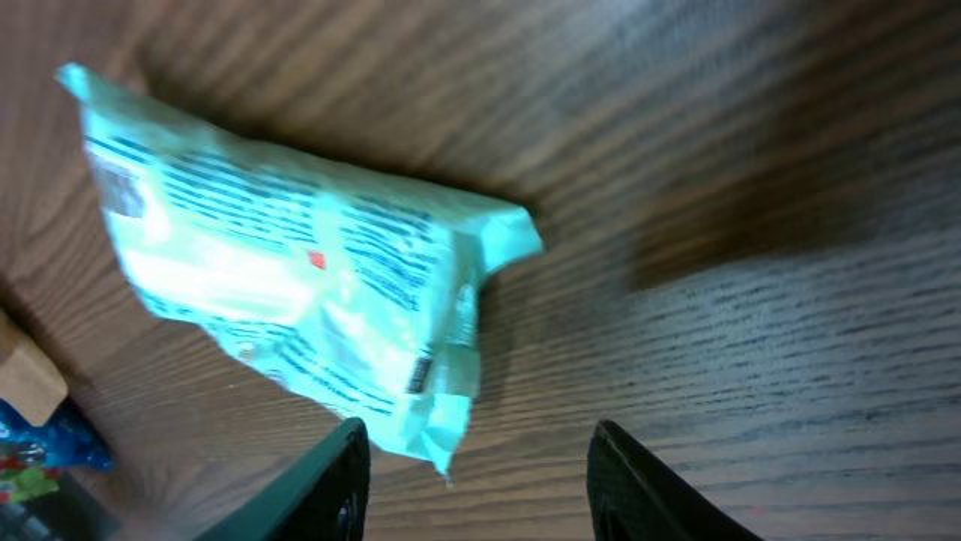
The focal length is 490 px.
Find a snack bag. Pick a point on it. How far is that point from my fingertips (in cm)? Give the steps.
Where the fingertips would meet: pixel (474, 447), depth ≈ 9.5 cm
Snack bag: pixel (322, 257), depth ≈ 11.1 cm
Ahead = object depth − fingertip depth = 11.1 − 9.5 = 1.6 cm
Right of the fingertips ≈ -3.5 cm
Down from the fingertips ≈ -3.7 cm
Straight-line distance = √(ahead² + right² + down²) = √(1.6² + (-3.5)² + (-3.7)²) = 5.3 cm
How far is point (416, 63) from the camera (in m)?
0.105
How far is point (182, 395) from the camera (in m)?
0.268
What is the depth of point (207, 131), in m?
0.118
